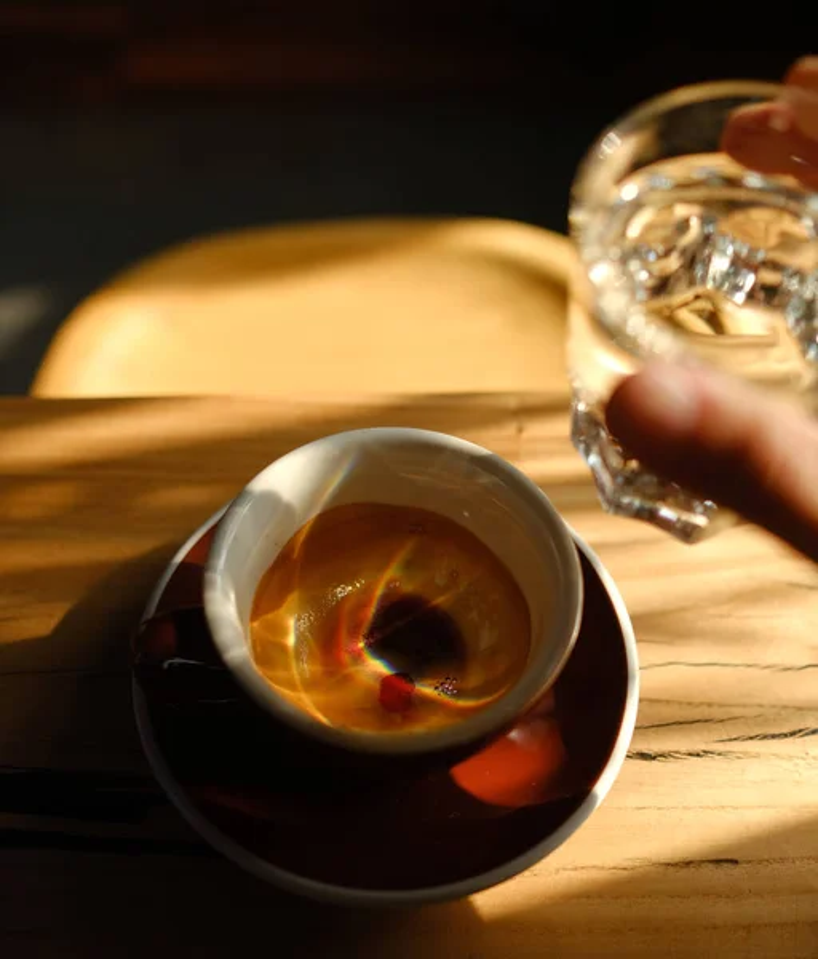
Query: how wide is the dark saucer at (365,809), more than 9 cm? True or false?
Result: true
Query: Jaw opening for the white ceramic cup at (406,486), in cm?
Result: About 8.6 cm, judging by the image.
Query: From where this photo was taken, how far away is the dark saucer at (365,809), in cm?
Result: Depth: 38.2 cm.
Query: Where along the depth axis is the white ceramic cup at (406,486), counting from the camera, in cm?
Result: Its depth is about 41.1 cm.
